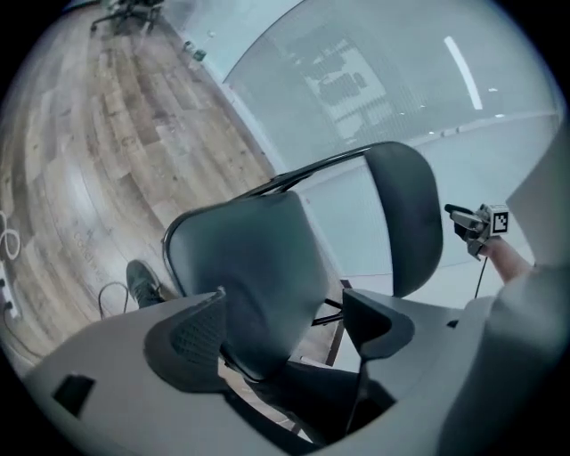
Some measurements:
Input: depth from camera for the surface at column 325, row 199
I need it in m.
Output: 1.008 m
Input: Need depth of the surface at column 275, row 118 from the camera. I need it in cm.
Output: 79.6 cm
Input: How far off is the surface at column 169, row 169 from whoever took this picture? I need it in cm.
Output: 48.5 cm
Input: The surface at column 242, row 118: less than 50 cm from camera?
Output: no
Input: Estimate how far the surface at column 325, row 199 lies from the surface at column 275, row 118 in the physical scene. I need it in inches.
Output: 27.6 in
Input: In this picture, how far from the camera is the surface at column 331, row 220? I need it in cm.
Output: 109.1 cm
